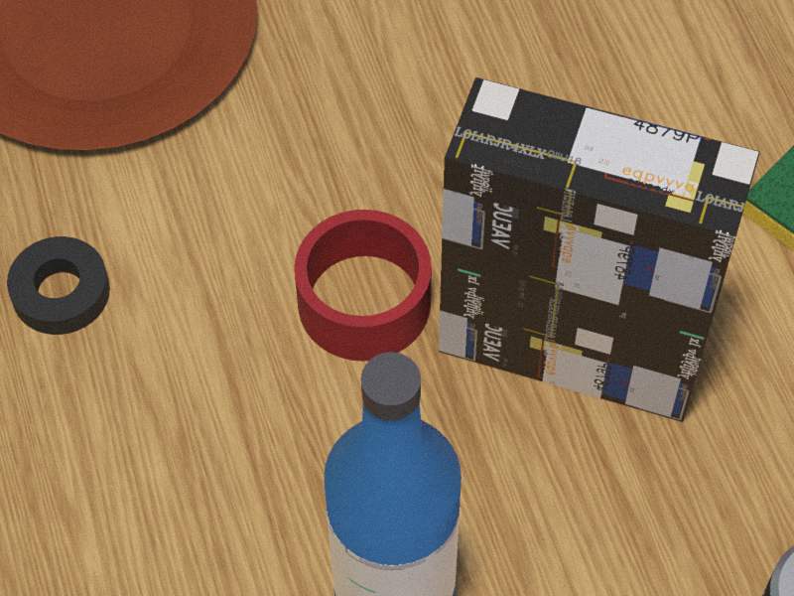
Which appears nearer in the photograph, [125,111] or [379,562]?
[379,562]

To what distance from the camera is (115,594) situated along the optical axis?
3.899 ft

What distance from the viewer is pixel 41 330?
1.282 m

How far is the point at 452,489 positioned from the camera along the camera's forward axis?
1.012 metres

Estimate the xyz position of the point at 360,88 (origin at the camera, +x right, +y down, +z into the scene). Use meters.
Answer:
(-0.027, -0.156, 1.390)

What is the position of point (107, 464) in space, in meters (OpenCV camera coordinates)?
(-0.192, 0.111, 1.235)

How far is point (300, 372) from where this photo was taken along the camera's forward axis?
1.269m

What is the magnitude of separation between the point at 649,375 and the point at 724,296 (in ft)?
0.396

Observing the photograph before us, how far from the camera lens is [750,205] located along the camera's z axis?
1.316 meters

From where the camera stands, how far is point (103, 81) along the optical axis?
1389 mm

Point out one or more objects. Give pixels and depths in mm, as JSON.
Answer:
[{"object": "bottle", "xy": [392, 493], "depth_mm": 986}]

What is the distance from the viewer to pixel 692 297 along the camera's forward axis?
1114mm

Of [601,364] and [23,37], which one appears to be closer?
[601,364]

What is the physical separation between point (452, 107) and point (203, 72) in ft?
0.613

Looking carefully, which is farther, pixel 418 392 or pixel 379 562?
pixel 379 562

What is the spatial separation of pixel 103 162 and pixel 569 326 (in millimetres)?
384

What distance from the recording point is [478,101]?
109.3 cm

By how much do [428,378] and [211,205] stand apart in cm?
21.0
